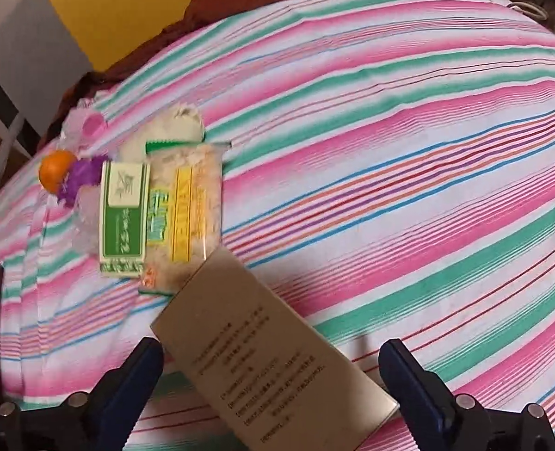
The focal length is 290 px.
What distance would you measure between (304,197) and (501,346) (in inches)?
5.90

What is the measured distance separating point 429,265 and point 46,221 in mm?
350

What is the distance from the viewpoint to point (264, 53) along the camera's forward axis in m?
0.257

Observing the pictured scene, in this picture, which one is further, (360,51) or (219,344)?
(360,51)

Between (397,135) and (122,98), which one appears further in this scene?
(122,98)

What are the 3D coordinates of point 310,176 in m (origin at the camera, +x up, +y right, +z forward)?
(0.033, 0.021, 0.186)

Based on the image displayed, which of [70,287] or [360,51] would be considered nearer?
[70,287]

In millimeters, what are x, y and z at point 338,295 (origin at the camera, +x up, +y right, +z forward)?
(-37, 33, 147)

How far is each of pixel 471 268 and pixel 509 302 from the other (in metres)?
0.032

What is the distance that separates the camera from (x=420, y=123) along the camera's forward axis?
183 millimetres

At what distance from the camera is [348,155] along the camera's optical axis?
0.186 meters

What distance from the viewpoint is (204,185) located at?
16.4 cm

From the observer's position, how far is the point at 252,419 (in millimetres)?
85

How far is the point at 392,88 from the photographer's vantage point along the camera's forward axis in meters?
0.204

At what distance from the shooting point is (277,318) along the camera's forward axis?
10.1cm

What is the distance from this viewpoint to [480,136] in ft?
0.552

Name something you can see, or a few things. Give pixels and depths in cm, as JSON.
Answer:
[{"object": "green carton", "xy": [122, 218], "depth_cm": 15.3}, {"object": "yellow snack pack", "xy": [188, 213], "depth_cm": 16.0}, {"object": "striped tablecloth", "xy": [433, 144], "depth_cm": 17.4}, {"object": "tan cardboard box", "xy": [276, 375], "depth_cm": 9.1}]

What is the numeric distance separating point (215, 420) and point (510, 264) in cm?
19.6
